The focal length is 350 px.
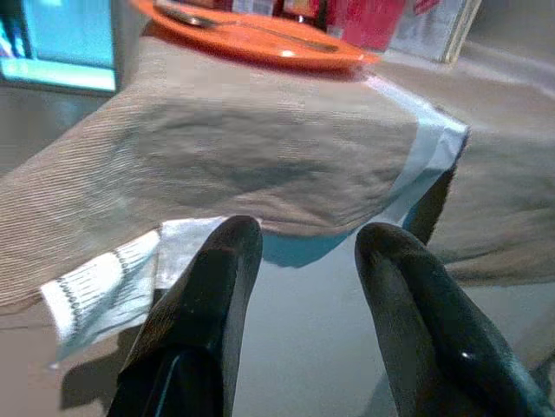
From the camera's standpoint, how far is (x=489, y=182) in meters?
0.290

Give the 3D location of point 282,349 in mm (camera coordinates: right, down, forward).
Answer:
(1, 165, 411)

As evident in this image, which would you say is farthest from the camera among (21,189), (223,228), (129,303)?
(129,303)

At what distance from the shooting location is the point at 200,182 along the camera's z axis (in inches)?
8.81

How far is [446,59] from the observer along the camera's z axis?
0.601 meters

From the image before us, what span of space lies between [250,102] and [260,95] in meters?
0.013

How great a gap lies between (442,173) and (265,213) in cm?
14.6

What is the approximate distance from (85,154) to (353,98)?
17.8cm

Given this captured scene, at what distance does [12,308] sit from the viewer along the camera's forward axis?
0.181 m

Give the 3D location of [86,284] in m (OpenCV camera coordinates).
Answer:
(-0.110, 0.043, 0.198)

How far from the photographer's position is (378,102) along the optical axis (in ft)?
0.860

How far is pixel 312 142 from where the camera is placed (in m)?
0.225

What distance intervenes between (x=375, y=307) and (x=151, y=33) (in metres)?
0.305

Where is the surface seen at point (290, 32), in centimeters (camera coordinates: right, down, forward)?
(1.1, -20.7, 41.3)

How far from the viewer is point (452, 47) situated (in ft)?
1.957

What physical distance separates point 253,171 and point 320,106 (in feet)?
0.194

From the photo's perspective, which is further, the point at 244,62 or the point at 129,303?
the point at 244,62

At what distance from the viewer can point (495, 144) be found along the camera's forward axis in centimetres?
27.2

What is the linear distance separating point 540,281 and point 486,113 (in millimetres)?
269

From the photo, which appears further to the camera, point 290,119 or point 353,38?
point 353,38

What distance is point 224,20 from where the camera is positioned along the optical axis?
1.264 ft

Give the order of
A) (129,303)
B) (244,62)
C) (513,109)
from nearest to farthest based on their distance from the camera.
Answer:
1. (129,303)
2. (244,62)
3. (513,109)
